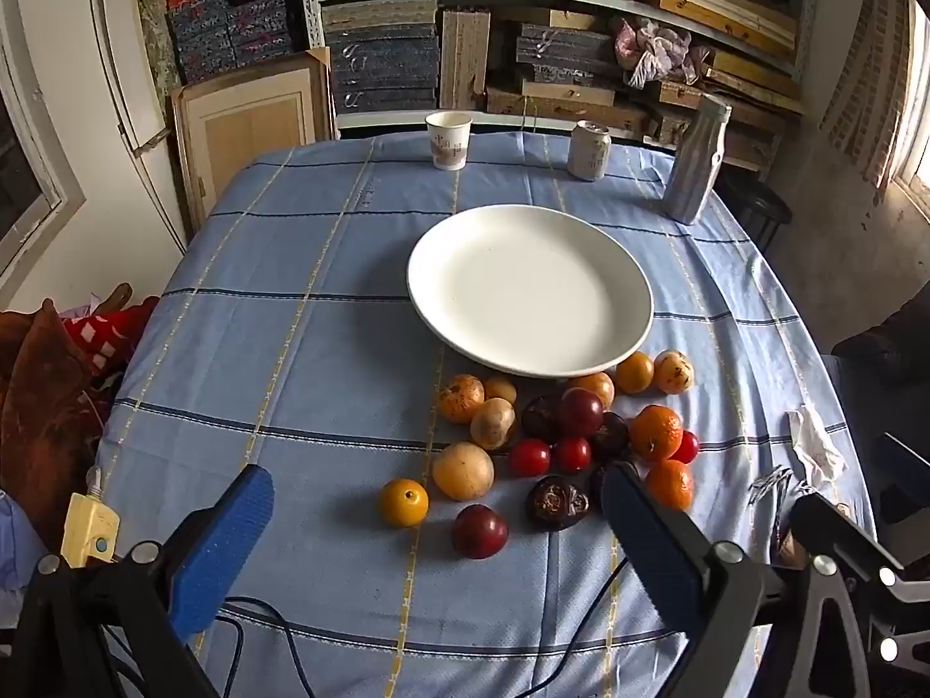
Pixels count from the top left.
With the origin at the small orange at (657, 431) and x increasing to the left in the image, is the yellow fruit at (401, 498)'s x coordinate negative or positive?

Positive

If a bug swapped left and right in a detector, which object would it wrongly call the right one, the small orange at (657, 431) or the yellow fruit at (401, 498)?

The yellow fruit

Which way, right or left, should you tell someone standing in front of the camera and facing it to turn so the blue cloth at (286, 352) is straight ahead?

Right

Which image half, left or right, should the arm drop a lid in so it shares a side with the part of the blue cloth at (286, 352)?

Left

